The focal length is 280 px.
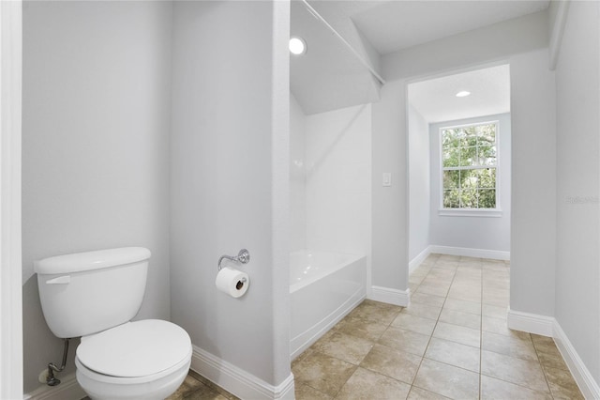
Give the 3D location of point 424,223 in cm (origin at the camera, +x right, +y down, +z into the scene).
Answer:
(204, 38, 467)

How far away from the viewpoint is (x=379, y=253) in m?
2.74

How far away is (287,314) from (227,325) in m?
0.35

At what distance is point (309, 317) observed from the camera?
1.96 meters

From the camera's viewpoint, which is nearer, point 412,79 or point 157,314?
point 157,314

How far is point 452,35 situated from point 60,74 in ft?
9.09

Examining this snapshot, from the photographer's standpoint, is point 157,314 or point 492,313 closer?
point 157,314

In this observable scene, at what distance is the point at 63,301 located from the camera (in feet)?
4.01

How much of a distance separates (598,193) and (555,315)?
1.16 metres

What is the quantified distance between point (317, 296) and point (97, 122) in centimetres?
170

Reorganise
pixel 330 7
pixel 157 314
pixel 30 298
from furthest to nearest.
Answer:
pixel 330 7 > pixel 157 314 > pixel 30 298

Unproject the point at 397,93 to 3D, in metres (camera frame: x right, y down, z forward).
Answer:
(0.90, -0.99, 2.65)

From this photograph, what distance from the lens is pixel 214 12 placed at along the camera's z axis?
157 cm

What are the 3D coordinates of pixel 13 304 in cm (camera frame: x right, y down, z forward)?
(-52, 19, 51)

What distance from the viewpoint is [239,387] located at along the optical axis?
4.75ft

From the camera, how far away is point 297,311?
184 centimetres

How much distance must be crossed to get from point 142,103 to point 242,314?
4.34 feet

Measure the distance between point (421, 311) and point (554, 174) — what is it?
4.79ft

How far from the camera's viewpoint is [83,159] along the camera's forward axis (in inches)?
56.5

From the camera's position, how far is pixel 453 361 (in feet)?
5.72

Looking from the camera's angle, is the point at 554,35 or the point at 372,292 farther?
the point at 372,292

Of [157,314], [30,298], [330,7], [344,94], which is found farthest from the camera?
[344,94]

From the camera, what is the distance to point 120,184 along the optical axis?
1.57 metres
